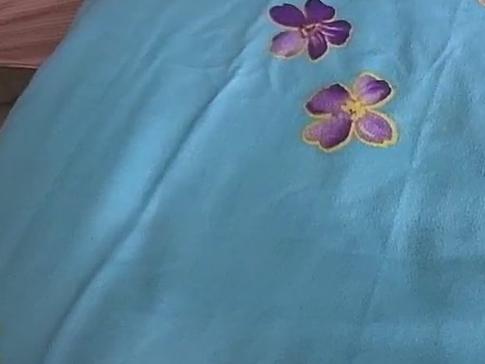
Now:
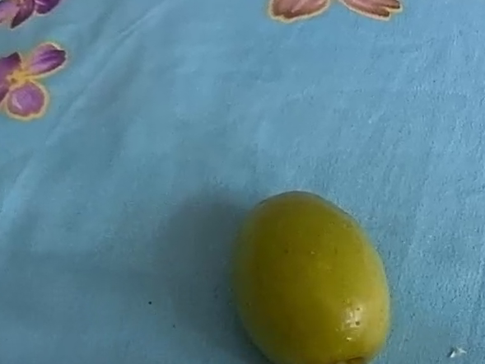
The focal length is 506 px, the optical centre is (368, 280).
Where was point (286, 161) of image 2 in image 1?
out of view
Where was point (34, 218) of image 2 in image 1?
[434, 232]
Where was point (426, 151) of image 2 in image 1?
out of view
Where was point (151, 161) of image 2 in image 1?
out of view
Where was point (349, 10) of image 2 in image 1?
out of view
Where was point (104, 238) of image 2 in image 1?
out of view
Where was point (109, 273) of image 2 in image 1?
out of view
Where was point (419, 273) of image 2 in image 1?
out of view
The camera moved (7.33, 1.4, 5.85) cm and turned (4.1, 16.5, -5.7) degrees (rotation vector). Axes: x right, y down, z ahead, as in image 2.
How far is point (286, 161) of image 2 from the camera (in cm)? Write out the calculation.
Match in image 1: out of view, so can't triangulate
Estimated depth ≈ 15.9 cm
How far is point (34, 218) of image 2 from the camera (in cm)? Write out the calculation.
Match in image 1: (434, 232)
Lens distortion: too large to triangulate
Estimated depth ≈ 12.9 cm
